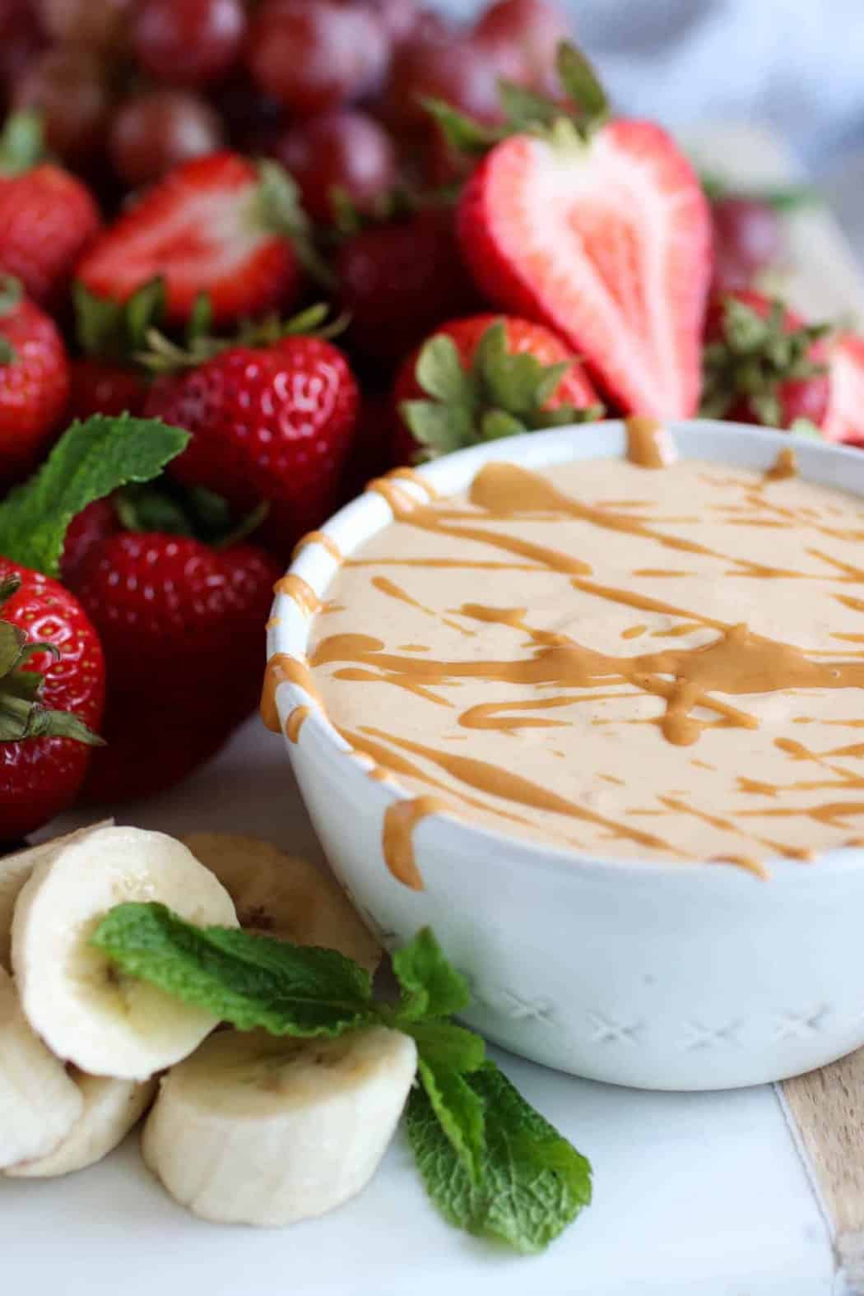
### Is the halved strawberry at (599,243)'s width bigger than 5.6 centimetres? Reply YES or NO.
NO

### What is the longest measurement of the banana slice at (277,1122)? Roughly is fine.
3 centimetres

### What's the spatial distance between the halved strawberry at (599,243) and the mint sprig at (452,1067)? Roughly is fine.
14 centimetres

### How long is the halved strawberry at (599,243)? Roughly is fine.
5 centimetres

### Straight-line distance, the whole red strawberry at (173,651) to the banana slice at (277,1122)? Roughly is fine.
8 centimetres

